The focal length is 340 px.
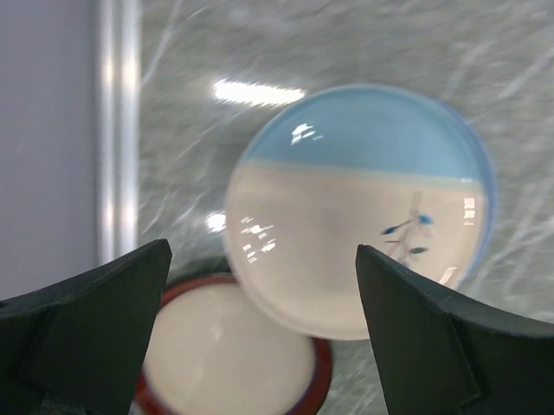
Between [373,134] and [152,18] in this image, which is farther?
[152,18]

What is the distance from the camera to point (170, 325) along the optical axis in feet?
1.073

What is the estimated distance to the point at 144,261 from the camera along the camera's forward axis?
12.2 centimetres

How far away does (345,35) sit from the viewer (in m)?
0.275

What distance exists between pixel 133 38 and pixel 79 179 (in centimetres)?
13.3

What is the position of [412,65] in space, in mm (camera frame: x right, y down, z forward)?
(114, -121, 281)

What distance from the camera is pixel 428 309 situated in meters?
0.080

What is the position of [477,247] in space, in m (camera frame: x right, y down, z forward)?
(0.168, 0.032, 0.279)

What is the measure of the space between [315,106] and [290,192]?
0.216 feet

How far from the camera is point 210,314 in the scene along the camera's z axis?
1.068 ft

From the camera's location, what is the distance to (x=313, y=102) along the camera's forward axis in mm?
244

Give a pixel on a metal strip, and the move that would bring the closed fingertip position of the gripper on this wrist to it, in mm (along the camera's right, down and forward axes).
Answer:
[117,130], offset (-134, -88, 149)

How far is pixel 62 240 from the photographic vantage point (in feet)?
1.018

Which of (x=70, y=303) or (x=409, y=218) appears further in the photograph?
(x=409, y=218)

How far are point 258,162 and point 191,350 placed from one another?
204mm

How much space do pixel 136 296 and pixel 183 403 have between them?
0.960 feet

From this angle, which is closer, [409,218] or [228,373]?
[409,218]

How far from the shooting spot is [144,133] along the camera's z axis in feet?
0.961
